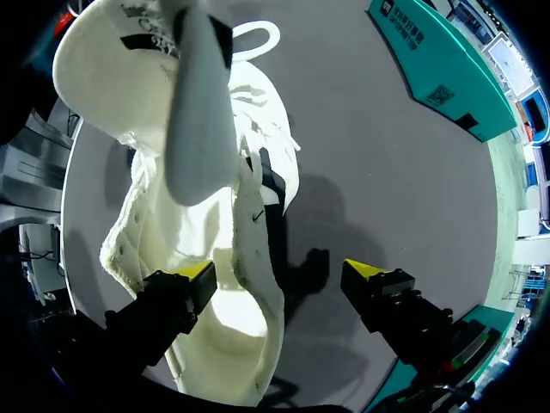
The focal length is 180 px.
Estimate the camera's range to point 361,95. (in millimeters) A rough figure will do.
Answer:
about 195 mm
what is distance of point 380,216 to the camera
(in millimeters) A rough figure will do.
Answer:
about 175 mm
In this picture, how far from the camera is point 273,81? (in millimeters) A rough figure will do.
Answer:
about 192 mm
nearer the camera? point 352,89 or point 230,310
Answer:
point 230,310
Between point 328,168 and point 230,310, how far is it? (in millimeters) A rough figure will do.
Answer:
about 176 mm
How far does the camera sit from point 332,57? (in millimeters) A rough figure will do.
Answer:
about 204 mm
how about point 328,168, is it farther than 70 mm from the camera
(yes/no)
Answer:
yes
